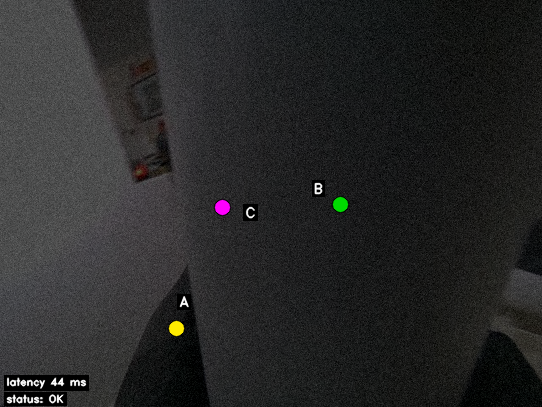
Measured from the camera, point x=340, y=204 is 4 cm away.
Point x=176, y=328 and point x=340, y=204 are 4 cm apart.
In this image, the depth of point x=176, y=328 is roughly 6 cm.
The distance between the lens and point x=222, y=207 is 5 cm.
